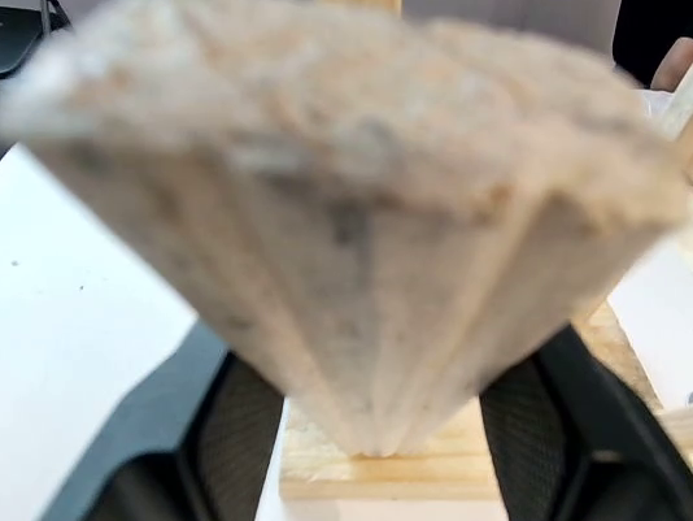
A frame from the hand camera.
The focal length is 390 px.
Input: I'd like the distance from the camera to the surface at <100, 101>. [m]
Output: Approximately 0.043 m.
Input: Distance of the surface at <534, 372> relative to the surface at <131, 91> (m)?
Output: Approximately 0.066 m.
Input: Report the point-to-point distance between the surface at <265, 225> and the surface at <100, 101>. [m]
Output: Approximately 0.020 m.
Input: Estimate the camera's range to the surface at <534, 372>. [m]
Output: Approximately 0.062 m.
